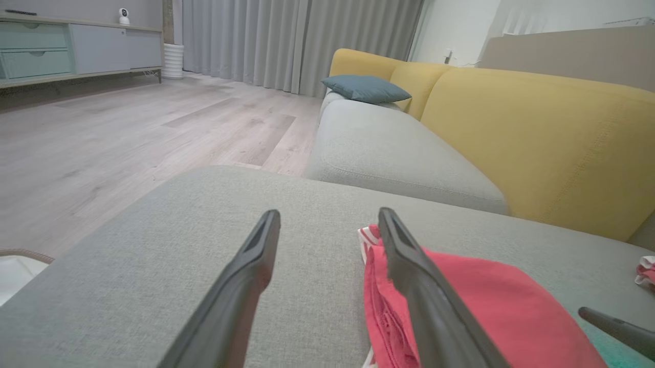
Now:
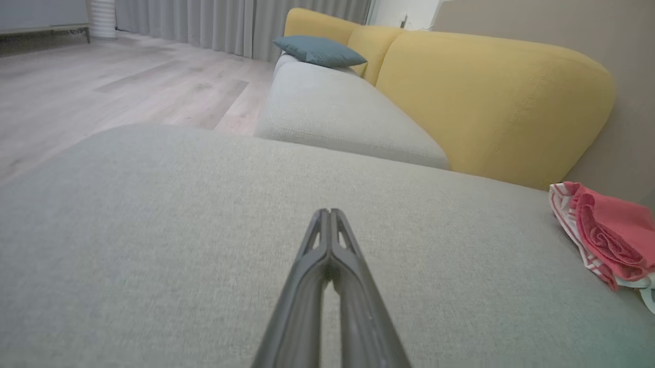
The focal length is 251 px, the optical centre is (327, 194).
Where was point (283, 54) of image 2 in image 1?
[330, 92]
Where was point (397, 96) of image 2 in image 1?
[444, 132]
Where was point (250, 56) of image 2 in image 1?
[297, 92]
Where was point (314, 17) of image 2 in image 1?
[359, 56]
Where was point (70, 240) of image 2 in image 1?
[168, 290]
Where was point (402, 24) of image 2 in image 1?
[446, 60]
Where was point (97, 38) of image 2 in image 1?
[167, 78]
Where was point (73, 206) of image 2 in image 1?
[167, 253]
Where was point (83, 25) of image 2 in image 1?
[157, 67]
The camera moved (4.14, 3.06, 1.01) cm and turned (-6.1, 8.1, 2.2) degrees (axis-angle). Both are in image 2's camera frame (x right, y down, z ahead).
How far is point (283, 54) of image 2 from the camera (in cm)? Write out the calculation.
Match in image 1: (330, 92)
Lens distortion: small
Corrected for the turn = (330, 92) rotated by (6.1, -8.1, -2.2) degrees = (289, 59)
Shift in x = 289 - 283 = 6 px, too small to triangulate
Estimated depth: about 179.1 cm
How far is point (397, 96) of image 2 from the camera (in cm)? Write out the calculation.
Match in image 1: (444, 132)
Lens distortion: small
Corrected for the turn = (444, 132) rotated by (6.1, -8.1, -2.2) degrees = (403, 103)
Shift in y = 103 - 96 = 7 px, too small to triangulate
Estimated depth: about 125.0 cm
